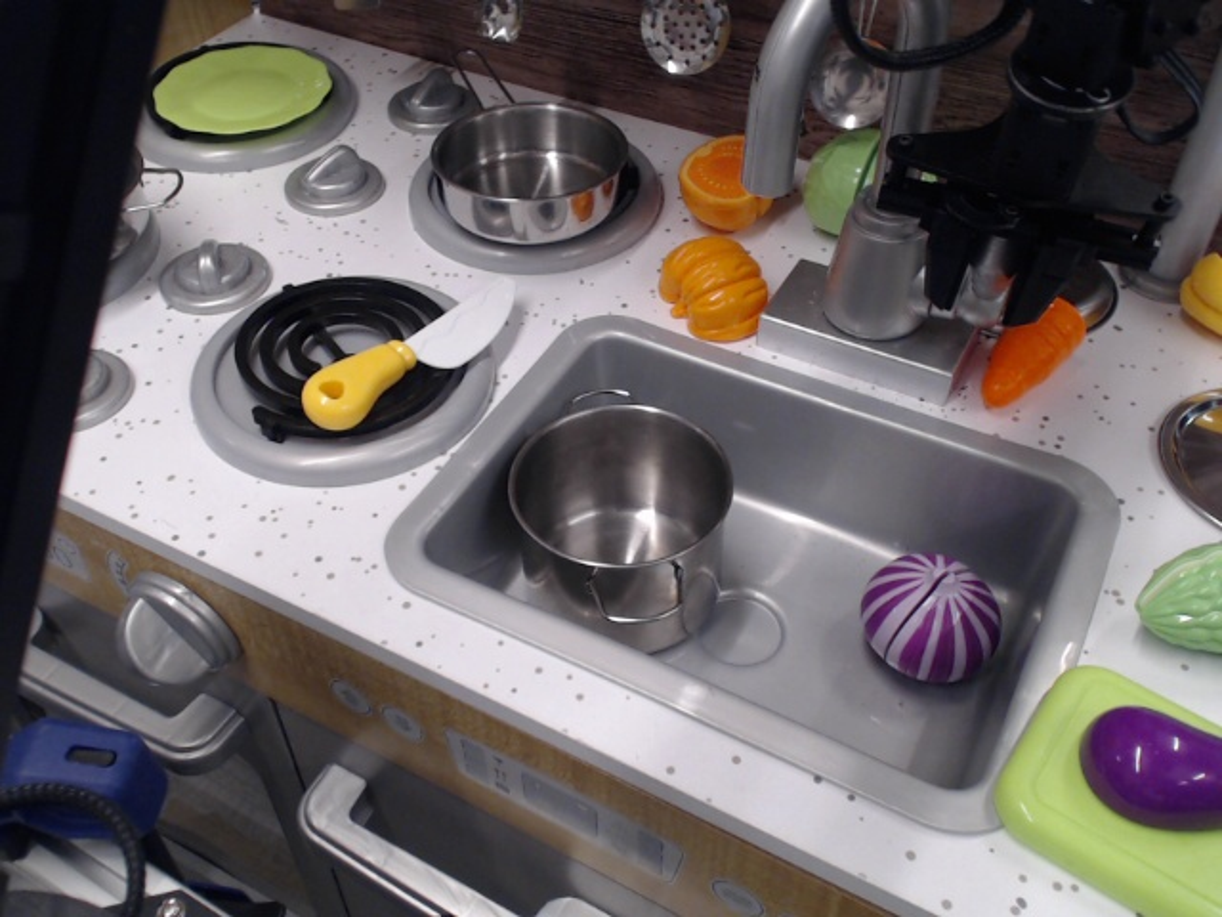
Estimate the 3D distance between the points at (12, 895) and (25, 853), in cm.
1.0
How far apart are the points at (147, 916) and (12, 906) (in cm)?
3.1
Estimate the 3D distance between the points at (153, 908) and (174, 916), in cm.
0.5
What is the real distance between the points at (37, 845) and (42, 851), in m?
0.002
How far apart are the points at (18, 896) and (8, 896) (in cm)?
0.2
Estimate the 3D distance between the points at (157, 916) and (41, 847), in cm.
3.5
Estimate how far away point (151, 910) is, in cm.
26.3
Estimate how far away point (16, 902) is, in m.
0.264
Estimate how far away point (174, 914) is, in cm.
26.2
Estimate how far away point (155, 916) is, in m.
0.262
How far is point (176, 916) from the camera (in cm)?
26.2
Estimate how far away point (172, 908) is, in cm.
26.3
